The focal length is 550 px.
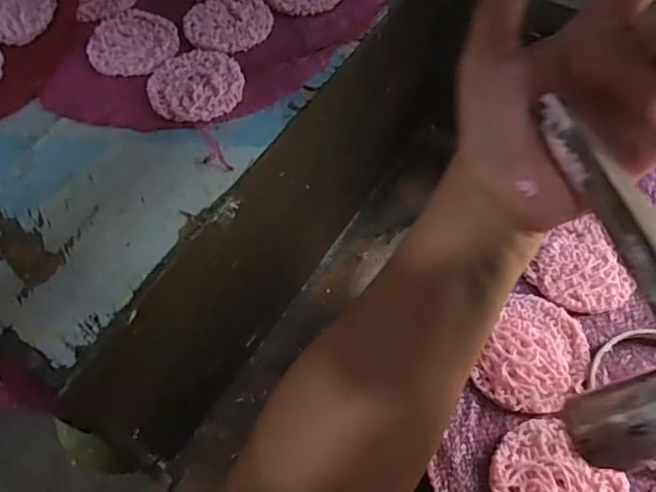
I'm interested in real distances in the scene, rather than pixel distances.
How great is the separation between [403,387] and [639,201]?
5.00 inches

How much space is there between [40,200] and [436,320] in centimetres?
32.1

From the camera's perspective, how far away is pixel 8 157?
17.04 inches

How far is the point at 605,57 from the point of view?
9.35 inches

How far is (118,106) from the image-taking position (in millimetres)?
458

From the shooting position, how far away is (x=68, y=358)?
34.6 centimetres

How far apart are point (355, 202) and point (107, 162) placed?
0.32m

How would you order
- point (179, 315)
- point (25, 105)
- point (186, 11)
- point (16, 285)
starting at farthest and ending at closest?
point (186, 11)
point (25, 105)
point (179, 315)
point (16, 285)

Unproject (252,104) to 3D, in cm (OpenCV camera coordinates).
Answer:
(-6.2, -11.6, 45.2)

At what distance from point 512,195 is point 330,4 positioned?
0.34m

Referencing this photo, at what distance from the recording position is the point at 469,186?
0.26 metres

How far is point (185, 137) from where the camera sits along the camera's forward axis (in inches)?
17.35

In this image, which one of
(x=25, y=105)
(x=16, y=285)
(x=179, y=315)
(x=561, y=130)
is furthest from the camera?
(x=25, y=105)

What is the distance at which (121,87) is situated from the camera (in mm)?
468

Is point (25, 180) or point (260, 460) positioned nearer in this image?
point (260, 460)

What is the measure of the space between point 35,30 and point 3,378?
35.6 centimetres

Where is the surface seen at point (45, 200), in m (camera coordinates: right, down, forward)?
(-0.213, -0.034, 0.414)

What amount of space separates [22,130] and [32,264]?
0.432 ft

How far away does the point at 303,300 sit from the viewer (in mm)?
631

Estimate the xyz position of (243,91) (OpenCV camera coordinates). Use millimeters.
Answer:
(-70, -128, 459)

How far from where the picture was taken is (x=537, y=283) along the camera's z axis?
38.3cm

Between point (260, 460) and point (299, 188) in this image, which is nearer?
point (260, 460)

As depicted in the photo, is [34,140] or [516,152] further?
[34,140]
